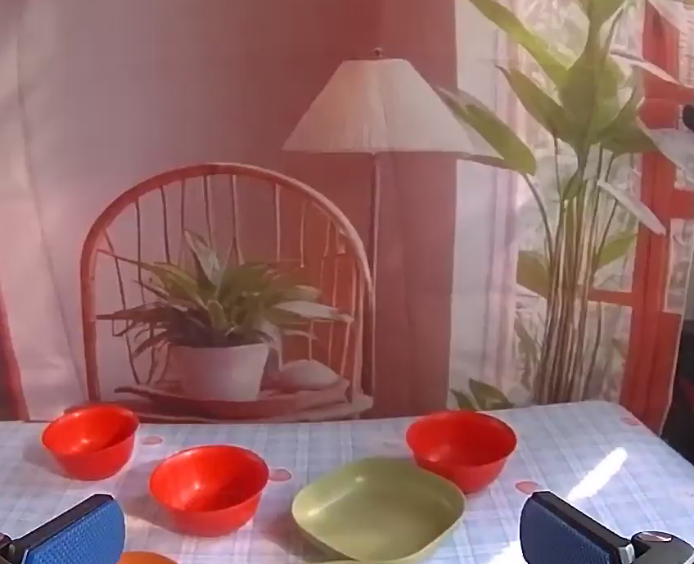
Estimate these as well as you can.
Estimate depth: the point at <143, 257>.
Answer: 80.7 cm
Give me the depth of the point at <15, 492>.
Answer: 59.9 cm
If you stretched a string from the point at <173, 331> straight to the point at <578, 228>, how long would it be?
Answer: 59.4 cm
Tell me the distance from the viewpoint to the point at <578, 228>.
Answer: 83.3 cm
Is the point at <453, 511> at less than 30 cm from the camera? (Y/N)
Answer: N
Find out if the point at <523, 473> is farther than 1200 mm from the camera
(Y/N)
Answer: N
